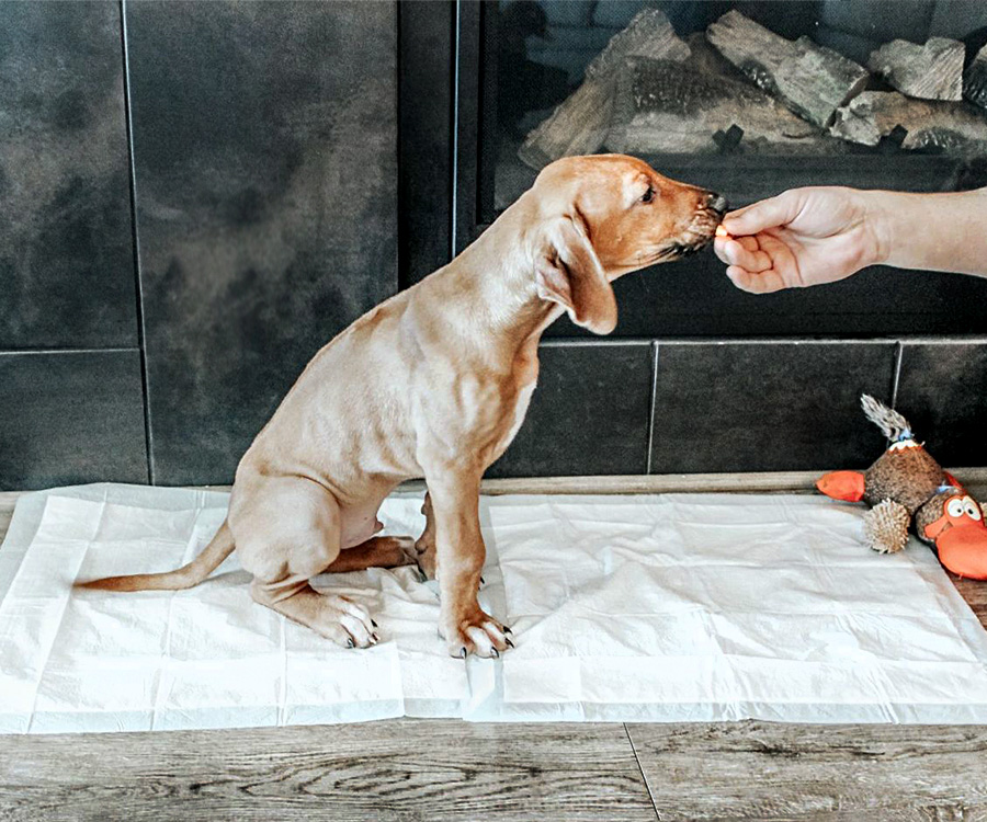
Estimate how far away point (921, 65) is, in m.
2.77
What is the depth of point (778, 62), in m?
2.74
